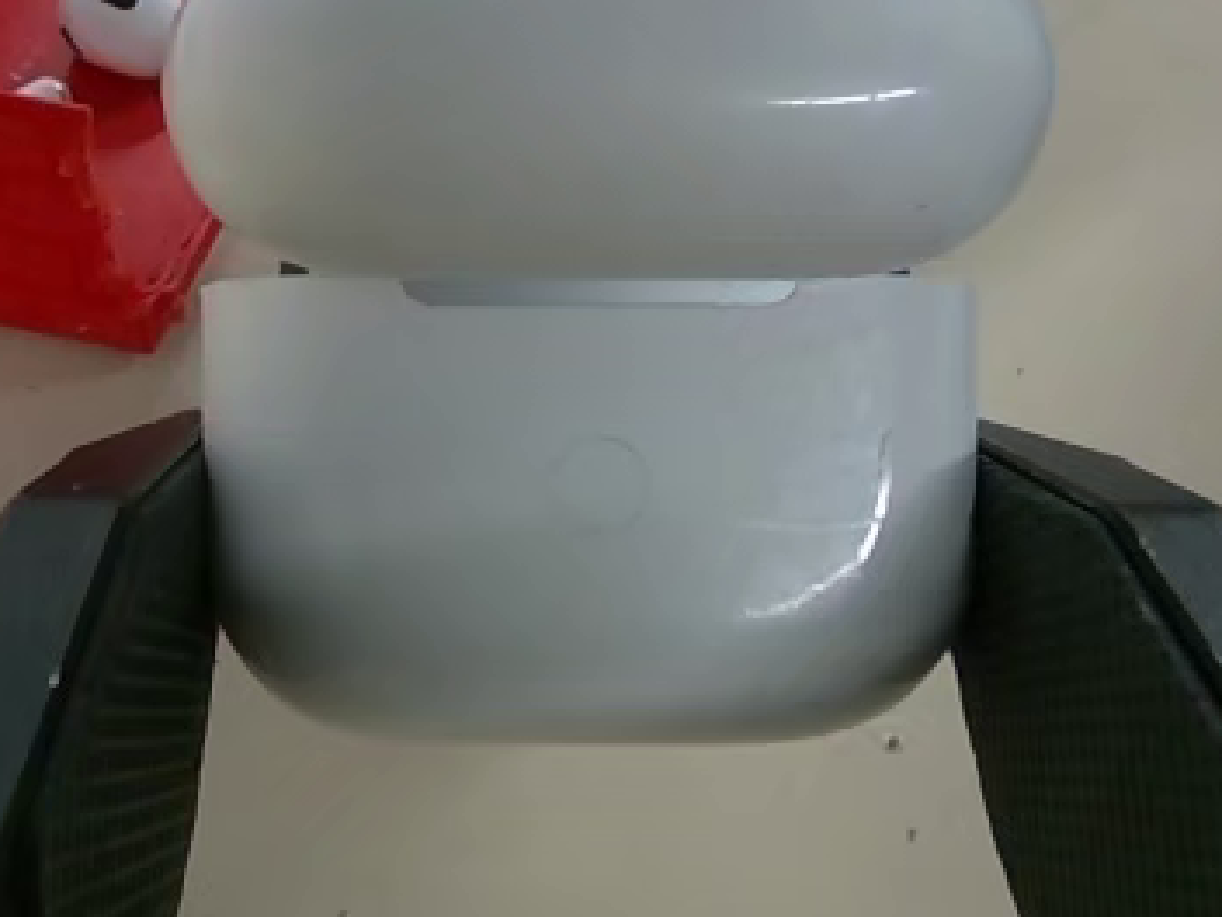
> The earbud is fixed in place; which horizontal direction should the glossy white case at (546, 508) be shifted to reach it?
left
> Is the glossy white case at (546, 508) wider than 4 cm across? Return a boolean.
false
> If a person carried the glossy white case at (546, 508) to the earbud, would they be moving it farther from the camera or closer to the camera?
farther
